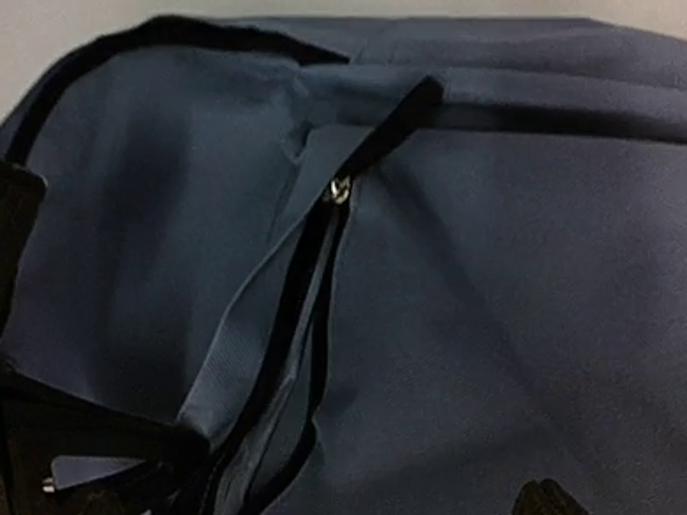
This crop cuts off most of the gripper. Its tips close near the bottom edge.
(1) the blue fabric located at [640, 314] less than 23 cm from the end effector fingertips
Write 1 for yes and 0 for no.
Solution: 1
